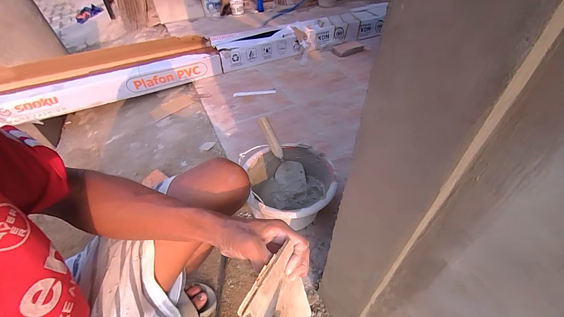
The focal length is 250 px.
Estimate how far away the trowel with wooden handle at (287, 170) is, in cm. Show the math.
Edges: (265, 116), (292, 196)
Actual size: about 24.7 cm
Size in pixels = sqrt((292 - 265)^2 + (196 - 116)^2) = 84 px
Distance from the camera = focal length * actual size / size in pixels = 250 * 24.7 / 84 = 73.5 cm
